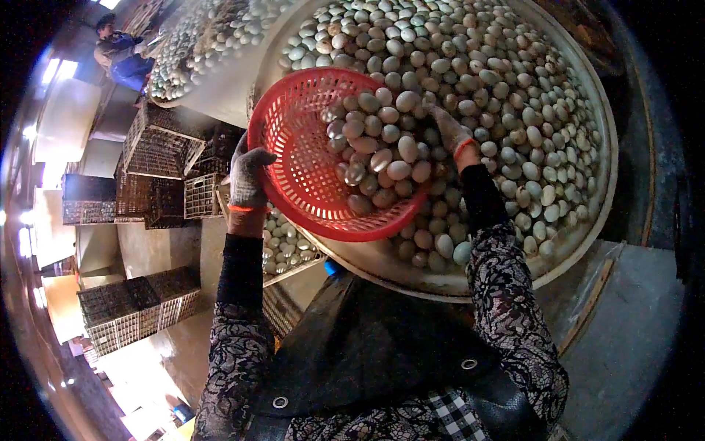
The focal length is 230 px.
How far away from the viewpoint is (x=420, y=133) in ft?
1.472

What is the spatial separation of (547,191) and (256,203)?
2.050ft

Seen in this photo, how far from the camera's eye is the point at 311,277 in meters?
1.419

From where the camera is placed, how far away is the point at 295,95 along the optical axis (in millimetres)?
416

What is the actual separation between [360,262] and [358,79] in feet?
1.375

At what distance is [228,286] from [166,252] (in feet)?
7.452

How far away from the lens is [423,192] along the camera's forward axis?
0.468 meters

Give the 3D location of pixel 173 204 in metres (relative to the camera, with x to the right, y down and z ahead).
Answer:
(-1.393, -0.176, 1.384)

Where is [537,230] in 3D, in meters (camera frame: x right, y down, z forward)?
(0.444, 0.010, 0.388)

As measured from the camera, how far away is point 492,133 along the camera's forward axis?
443 mm

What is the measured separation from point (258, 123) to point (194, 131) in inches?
38.54

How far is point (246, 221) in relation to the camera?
323 millimetres

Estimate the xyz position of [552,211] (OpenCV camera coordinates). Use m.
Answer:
(0.485, -0.036, 0.366)

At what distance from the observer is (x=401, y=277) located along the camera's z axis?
448 millimetres

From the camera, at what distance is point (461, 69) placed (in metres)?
0.425

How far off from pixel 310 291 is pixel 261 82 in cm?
124.6

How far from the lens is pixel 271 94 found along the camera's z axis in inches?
13.54
